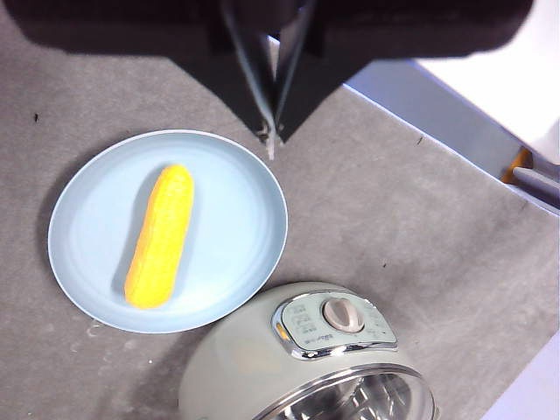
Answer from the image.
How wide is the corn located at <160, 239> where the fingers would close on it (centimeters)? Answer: about 3.6 cm
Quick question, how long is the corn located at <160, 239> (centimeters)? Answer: about 13.0 cm
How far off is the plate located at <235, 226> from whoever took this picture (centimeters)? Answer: about 37.8 cm
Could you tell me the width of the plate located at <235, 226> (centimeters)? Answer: about 20.1 cm
